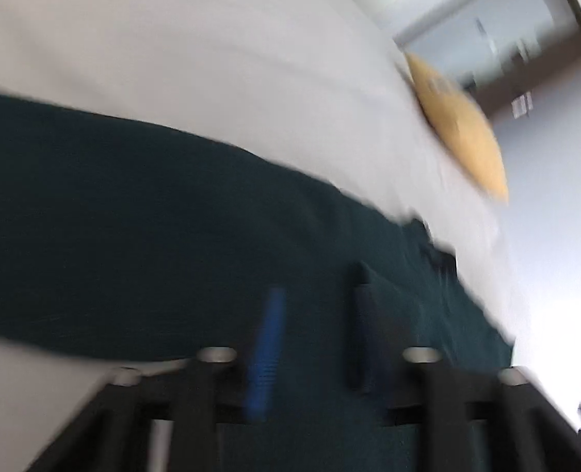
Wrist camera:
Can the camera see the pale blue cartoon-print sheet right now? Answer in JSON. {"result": false}
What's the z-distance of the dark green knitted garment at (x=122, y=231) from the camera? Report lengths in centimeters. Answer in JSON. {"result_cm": 16.4}
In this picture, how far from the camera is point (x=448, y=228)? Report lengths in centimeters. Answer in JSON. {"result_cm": 53.5}
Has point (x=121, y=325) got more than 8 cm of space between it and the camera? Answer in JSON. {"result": true}
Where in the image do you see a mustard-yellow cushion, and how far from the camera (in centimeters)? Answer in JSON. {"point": [462, 138], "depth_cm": 71.1}
